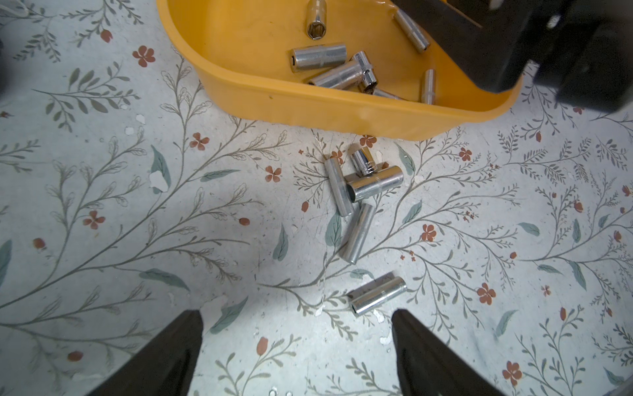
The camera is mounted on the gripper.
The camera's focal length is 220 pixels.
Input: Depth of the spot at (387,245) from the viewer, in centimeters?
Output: 18.7 centimeters
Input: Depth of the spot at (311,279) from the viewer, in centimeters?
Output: 17.2 centimeters
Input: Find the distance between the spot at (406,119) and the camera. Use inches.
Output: 6.2 inches
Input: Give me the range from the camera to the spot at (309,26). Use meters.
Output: 0.199 meters
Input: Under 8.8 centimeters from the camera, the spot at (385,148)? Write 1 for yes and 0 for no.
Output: 0
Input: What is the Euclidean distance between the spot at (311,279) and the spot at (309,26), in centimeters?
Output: 20.5 centimeters
